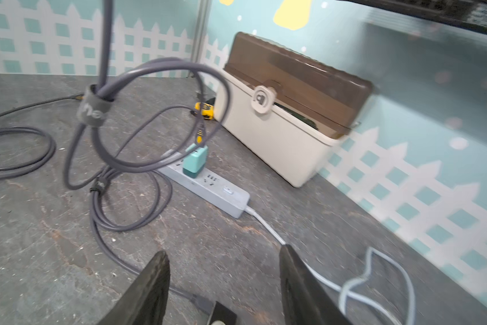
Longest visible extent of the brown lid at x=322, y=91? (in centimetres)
about 30.3 cm
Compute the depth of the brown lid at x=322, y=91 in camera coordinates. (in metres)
about 0.346 m
